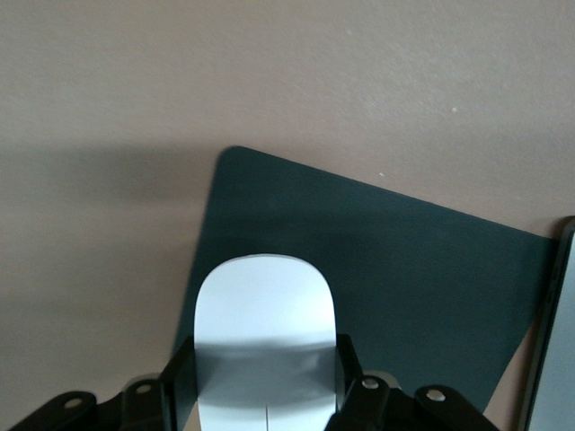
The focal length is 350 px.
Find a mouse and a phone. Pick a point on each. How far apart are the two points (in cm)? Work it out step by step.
Mouse: pixel (264, 318), depth ≈ 14.3 cm
Phone: pixel (548, 409), depth ≈ 22.1 cm
Gap in the image plane ≈ 19.3 cm
Depth gap = 22.1 − 14.3 = 7.8 cm
Distance = √(gap in the image plane² + depth gap²) = √(19.3² + 7.8²) = 20.8 cm
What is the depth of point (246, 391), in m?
0.15
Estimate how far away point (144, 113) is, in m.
0.18
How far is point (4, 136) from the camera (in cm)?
17.8
